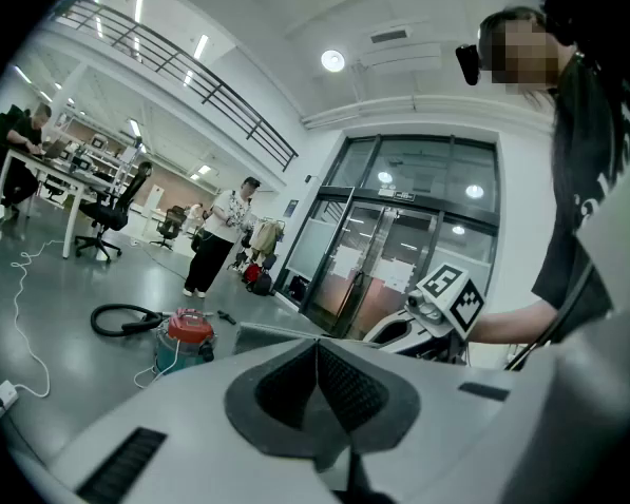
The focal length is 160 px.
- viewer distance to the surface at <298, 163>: 418 centimeters
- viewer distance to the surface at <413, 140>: 292 centimeters
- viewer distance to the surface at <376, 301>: 229 centimeters
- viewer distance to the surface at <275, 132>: 353 centimeters
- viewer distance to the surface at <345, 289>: 263 centimeters
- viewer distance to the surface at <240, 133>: 300 centimeters
